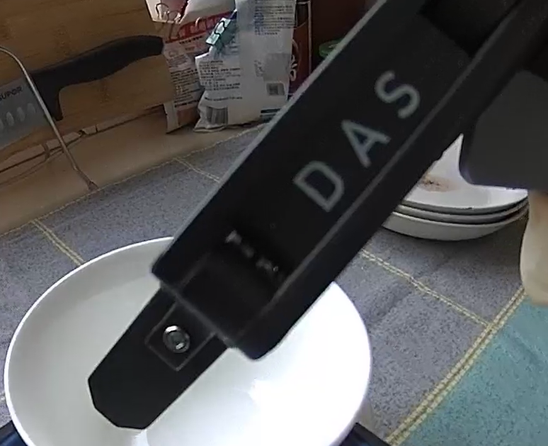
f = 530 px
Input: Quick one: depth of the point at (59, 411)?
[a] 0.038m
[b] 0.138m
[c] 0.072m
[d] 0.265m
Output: b
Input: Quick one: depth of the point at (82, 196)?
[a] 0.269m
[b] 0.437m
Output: b
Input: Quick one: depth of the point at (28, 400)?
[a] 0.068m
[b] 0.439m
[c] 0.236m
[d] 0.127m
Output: d
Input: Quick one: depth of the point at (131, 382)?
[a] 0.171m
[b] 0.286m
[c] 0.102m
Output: c
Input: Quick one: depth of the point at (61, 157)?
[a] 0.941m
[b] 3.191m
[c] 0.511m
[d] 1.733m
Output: c
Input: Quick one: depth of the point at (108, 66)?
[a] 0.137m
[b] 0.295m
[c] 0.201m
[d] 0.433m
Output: d
